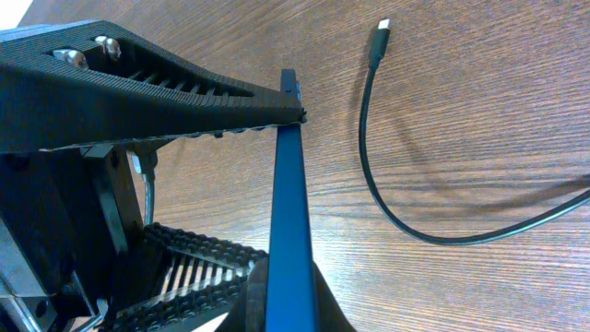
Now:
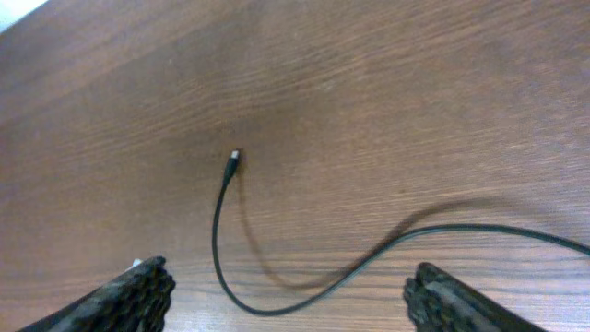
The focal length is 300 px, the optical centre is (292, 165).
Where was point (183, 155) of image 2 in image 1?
[302, 43]
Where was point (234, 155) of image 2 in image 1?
[384, 25]
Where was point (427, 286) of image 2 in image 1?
on the gripper
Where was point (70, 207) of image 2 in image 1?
hidden
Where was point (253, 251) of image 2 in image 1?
[413, 160]
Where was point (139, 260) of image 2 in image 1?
[253, 180]
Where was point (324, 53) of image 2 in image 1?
out of view
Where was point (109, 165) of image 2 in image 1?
hidden
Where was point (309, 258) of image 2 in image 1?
[513, 165]
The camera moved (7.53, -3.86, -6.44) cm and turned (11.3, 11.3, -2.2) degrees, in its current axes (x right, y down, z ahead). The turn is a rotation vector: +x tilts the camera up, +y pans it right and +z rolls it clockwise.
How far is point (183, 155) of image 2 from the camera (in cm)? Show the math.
In image 1: (302, 43)
Lens distortion: small
With the camera's turn undone = (302, 43) rotated by (-11.3, -11.3, 2.2) degrees = (247, 106)
Disparity in x = 247 - 183 = 64 px
Pixels from centre = 247 - 292 = -45 px
Depth = (focal length * move right - pixels from centre * move ahead) / disparity = (300 * 7.53 - (-45) * (-6.44)) / 64 = (2259 - 289.8) / 64 = 1969.2 / 64 = 30.8 cm
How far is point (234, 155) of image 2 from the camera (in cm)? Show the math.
In image 1: (384, 25)
Lens distortion: small
With the camera's turn undone = (384, 25) rotated by (-11.3, -11.3, 2.2) degrees = (322, 98)
Disparity in x = 322 - 234 = 88 px
Pixels from centre = 322 - 292 = 30 px
Depth = (focal length * move right - pixels from centre * move ahead) / disparity = (300 * 7.53 - 30 * (-6.44)) / 88 = (2259 - (-193.2)) / 88 = 2452.2 / 88 = 27.9 cm
